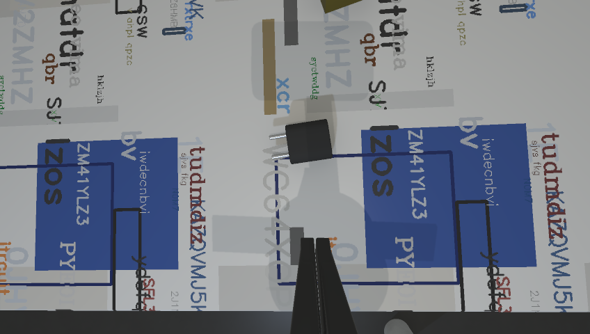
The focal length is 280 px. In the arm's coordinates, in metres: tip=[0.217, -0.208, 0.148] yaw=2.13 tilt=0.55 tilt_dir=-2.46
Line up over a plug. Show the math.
Plug: at (306, 142)
Where the gripper would land: (314, 211)
Error right in the picture: about -0.009 m
Error up in the picture: about 0.066 m
Picture right, in the arm's axes = (cos(yaw), sin(yaw)) = (cos(2.13), sin(2.13)) = (-0.531, 0.848)
Picture up, in the arm's axes = (-sin(yaw), cos(yaw)) = (-0.848, -0.531)
Move = error right * picture right + error up * picture up = -0.009 * (-0.531, 0.848) + 0.066 * (-0.848, -0.531) = (-0.051, -0.043) m
New position = tip + move = (0.217, -0.208) + (-0.051, -0.043) = (0.166, -0.251) m
Length of the move = sqrt((-0.051)^2 + (-0.043)^2) = 0.067 m
Already lined up (within 0.02 m)? 0.067 >= 0.02, so no
